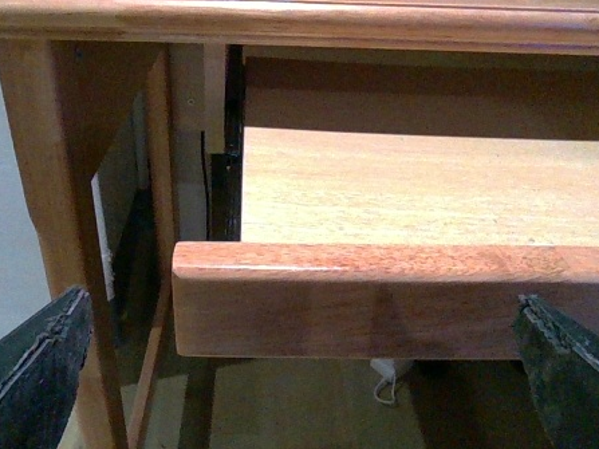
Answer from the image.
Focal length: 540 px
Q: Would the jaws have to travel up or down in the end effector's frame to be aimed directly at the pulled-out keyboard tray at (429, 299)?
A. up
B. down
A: B.
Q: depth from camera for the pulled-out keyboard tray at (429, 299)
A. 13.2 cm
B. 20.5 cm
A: B.
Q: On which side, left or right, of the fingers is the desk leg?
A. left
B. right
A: A.
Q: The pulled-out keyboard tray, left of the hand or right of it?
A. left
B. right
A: B.
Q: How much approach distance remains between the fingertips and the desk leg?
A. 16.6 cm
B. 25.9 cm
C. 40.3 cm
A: B.
